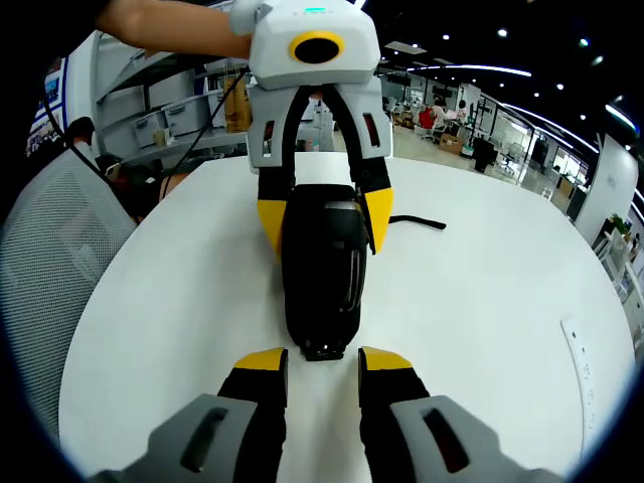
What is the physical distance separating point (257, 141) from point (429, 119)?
17.474ft

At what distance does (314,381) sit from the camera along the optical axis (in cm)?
11.3

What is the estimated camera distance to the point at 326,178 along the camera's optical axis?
1.062 feet

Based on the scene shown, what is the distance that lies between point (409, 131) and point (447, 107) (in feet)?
4.416

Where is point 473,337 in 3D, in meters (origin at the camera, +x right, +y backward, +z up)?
(0.119, -0.130, -0.071)

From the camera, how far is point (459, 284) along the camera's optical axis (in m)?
0.172

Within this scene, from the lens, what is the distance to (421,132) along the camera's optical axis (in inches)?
159.48

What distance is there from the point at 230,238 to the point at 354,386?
181 mm

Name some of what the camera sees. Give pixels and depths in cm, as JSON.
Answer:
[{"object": "blade hook", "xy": [322, 353], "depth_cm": 11.2}]

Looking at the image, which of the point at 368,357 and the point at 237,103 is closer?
the point at 368,357

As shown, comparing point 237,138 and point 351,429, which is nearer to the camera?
point 351,429

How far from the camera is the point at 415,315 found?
14.9 cm

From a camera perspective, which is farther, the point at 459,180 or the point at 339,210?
the point at 459,180

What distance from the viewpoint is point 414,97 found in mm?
4135

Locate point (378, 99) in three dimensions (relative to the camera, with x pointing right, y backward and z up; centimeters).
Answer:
(3.7, -11.6, 10.3)

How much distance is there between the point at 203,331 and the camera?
0.431 feet

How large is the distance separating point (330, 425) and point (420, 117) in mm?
5468

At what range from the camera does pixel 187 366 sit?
0.356 ft
